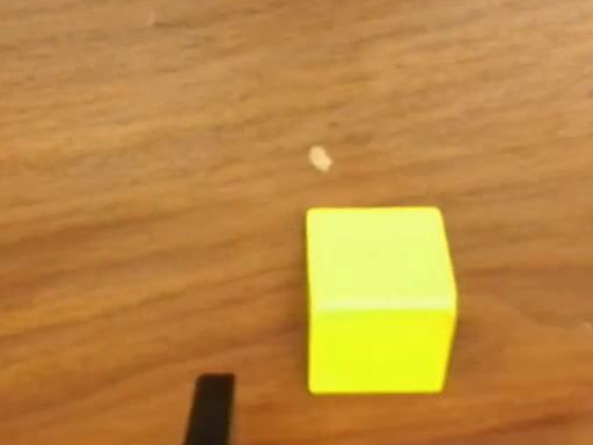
What would the block measure tip to tip in centimetres?
4.1
Report the depth value at the block. (in centimetres)
17.2
Please work out how wide the block is. (in centimetres)
2.9
